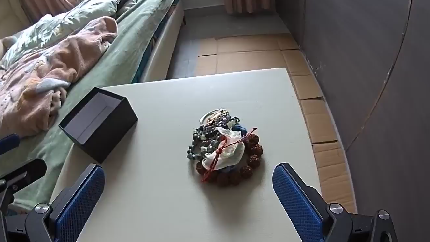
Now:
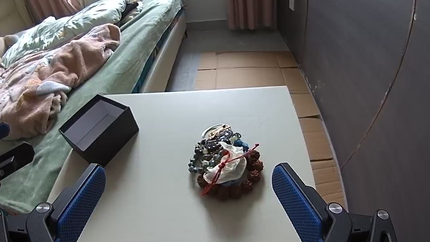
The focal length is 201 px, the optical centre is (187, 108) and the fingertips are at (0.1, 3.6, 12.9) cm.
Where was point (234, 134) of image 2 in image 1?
[232, 119]
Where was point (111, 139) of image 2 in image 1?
[110, 131]
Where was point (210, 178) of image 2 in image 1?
[208, 164]
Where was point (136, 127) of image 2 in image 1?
[134, 116]
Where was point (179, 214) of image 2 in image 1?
[178, 203]
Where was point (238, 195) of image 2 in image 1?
[238, 181]
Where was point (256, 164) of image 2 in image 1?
[255, 148]
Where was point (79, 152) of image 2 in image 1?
[80, 145]
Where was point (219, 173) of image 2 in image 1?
[217, 159]
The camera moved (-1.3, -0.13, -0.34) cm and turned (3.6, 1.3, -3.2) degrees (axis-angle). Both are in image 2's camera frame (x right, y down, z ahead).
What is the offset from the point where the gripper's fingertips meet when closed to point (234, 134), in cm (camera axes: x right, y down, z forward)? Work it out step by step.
Match in image 1: (232, 119)
Lens distortion: small
With the camera's turn undone = (232, 119) rotated by (-3.6, -1.3, 3.2) degrees = (226, 134)
Disparity in x = 226 - 234 = -8 px, too small to triangulate
Depth by eye ~ 31.5 cm
Right of the camera = (x - centre x) * depth / focal length = (234 - 187) * 31.5 / 201 = 7.4 cm
Down from the camera = (y - centre y) * depth / focal length = (134 - 108) * 31.5 / 201 = 4.1 cm
Offset = (right, down, depth) - fingertips = (7.4, 4.1, 31.5) - (0.1, 3.6, 12.9) = (7.3, 0.5, 18.6) cm
Would the fingertips close on that exact spot? no
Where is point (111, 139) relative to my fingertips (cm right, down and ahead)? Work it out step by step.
Match in image 1: (110, 131)
Lens distortion: small
With the camera's turn undone = (110, 131) rotated by (-3.6, -1.3, 3.2) degrees = (102, 140)
Disparity in x = 102 - 111 = -9 px, too small to triangulate
Depth by eye ~ 32.3 cm
Right of the camera ~ -12.9 cm
Down from the camera ~ 5.3 cm
Offset = (right, down, depth) - fingertips = (-12.9, 5.3, 32.3) - (0.1, 3.6, 12.9) = (-13.0, 1.7, 19.4) cm
Would the fingertips close on that exact spot? no
